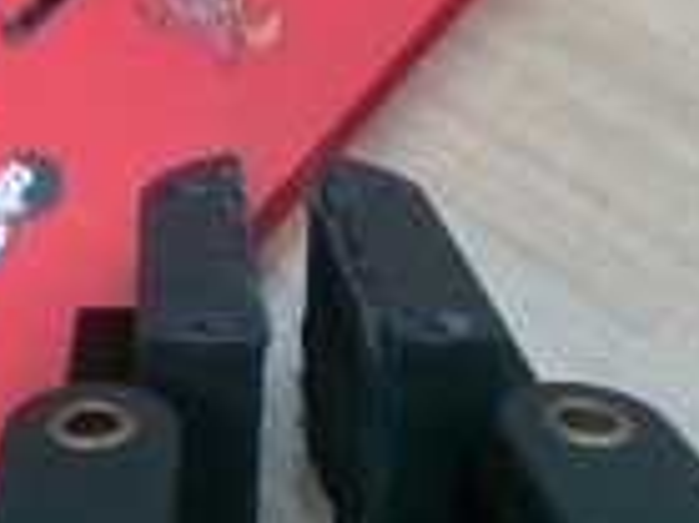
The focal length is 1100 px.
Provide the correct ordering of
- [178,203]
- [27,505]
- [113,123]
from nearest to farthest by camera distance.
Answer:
[27,505] → [178,203] → [113,123]

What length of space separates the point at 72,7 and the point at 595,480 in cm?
8.3

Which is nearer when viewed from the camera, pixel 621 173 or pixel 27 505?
pixel 27 505

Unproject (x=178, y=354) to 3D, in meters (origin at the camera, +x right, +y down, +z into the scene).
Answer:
(-0.011, 0.006, 0.070)

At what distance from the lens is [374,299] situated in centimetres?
7.6

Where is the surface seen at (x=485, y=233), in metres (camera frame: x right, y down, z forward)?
(0.014, -0.003, 0.124)

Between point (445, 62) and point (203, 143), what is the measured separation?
0.137 feet

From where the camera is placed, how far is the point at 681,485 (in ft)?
0.216

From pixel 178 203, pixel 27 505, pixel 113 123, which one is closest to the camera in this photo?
pixel 27 505

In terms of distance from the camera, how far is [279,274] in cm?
10.3

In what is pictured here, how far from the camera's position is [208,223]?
0.084m

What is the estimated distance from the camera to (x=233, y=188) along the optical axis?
0.295ft

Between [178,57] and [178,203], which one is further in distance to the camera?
[178,57]

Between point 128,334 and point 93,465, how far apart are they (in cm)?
2.2

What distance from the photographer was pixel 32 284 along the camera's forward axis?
4.16 inches

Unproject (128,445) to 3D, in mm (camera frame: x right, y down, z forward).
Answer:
(-13, 11, 63)

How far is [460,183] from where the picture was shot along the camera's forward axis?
0.126 m

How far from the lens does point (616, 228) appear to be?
0.125 m

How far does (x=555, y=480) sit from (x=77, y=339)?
0.037 m

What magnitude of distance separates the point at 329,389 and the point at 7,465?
0.097 feet

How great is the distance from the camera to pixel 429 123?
0.425ft

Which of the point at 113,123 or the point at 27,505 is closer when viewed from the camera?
the point at 27,505
